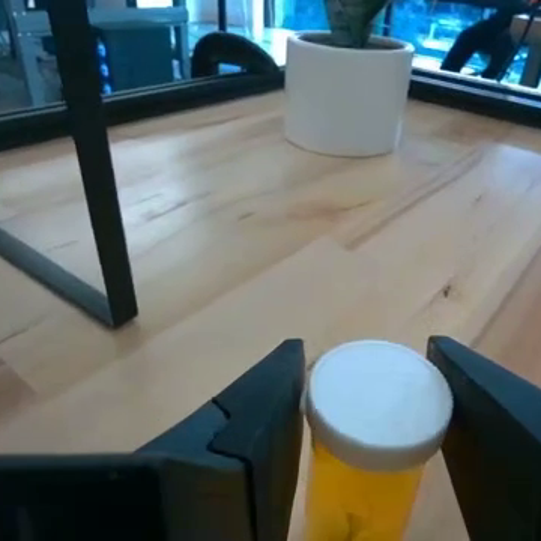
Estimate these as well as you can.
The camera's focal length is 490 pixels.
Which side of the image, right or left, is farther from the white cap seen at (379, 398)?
Left
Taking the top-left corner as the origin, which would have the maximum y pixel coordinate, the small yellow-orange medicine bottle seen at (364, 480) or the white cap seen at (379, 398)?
The small yellow-orange medicine bottle
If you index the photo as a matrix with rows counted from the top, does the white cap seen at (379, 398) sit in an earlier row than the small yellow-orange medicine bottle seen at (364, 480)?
Yes
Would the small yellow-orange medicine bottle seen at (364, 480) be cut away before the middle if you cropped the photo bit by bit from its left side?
No
